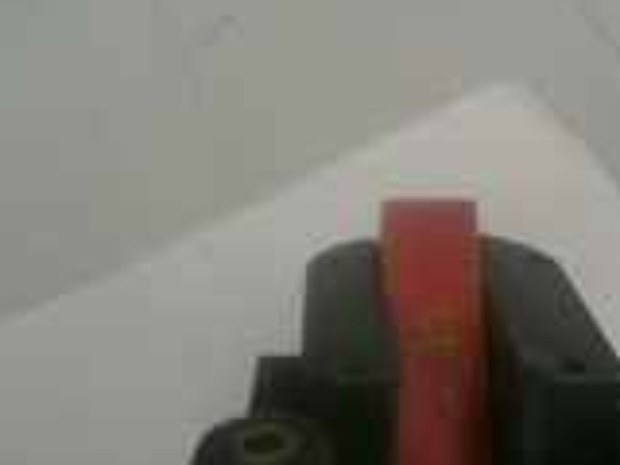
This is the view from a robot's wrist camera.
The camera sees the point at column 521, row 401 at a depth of 8 cm.
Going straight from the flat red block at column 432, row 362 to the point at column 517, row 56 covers 12 cm.
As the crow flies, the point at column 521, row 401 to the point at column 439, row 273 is 2 cm.
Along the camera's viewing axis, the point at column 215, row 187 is 19 cm out.
